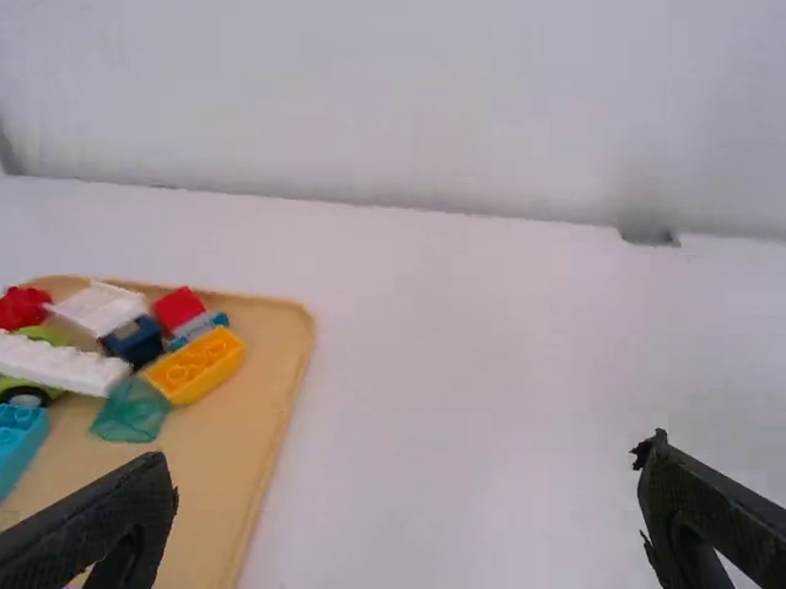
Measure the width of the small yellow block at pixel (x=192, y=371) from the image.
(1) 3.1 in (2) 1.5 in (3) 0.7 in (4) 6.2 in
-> 2
